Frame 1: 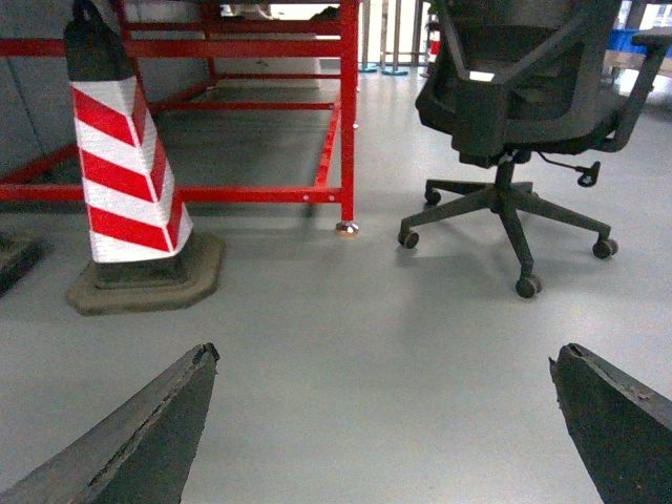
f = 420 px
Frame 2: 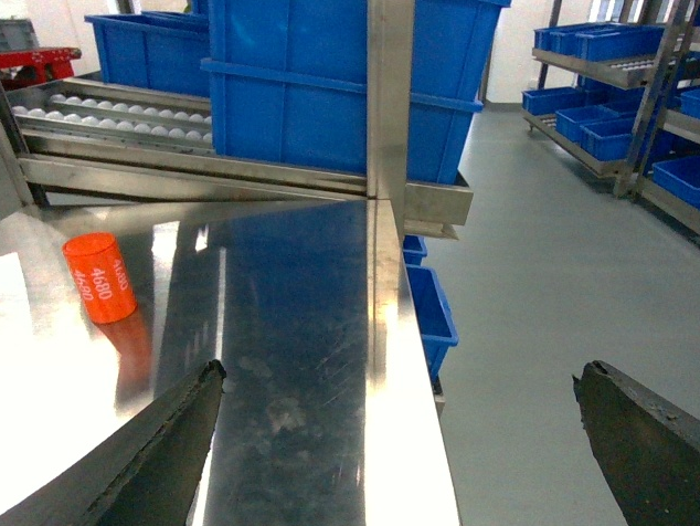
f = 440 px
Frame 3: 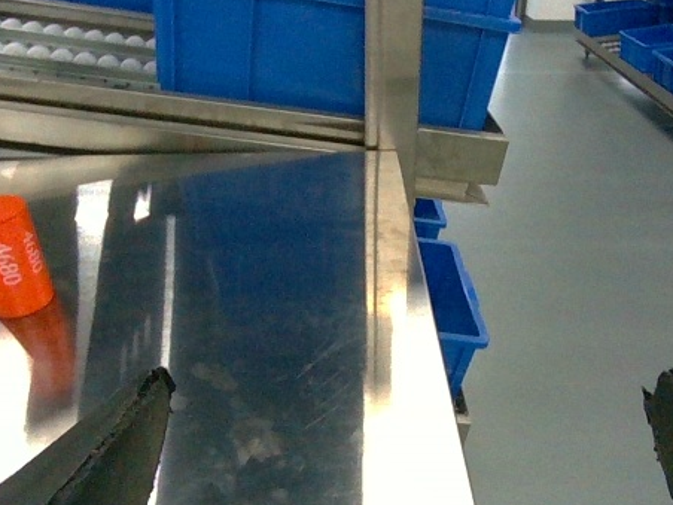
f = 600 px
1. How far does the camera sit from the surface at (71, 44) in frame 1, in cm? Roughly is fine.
85cm
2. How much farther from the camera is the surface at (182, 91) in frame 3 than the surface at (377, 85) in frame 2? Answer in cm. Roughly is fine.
16cm
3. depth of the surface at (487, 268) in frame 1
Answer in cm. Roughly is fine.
122cm
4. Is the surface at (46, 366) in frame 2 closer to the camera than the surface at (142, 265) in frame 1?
yes
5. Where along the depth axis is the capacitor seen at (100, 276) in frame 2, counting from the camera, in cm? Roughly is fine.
44cm
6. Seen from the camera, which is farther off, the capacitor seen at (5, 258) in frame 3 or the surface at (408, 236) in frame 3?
the surface at (408, 236) in frame 3
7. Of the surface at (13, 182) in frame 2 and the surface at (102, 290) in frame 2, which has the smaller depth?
the surface at (102, 290) in frame 2
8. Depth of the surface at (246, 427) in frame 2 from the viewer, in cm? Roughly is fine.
34cm
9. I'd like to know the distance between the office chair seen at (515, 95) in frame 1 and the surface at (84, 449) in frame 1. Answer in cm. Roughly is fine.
112cm
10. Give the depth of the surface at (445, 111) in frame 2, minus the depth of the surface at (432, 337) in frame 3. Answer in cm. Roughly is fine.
33cm
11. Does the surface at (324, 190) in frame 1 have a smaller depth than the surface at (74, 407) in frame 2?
no
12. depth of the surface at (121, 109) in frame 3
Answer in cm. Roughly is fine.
78cm
